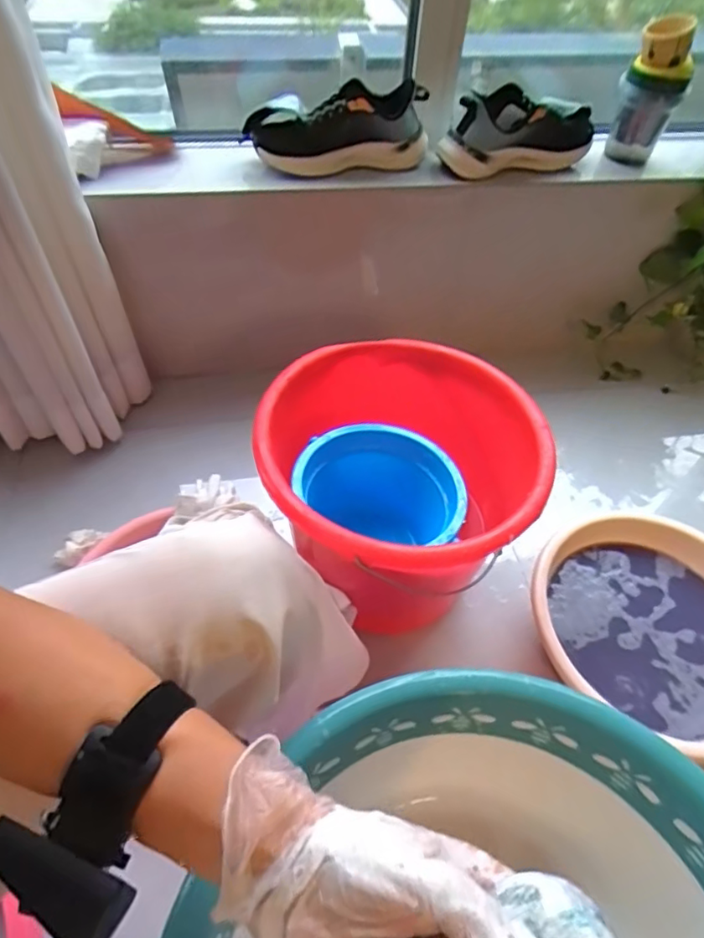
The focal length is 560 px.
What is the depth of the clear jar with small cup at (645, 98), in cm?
95.2
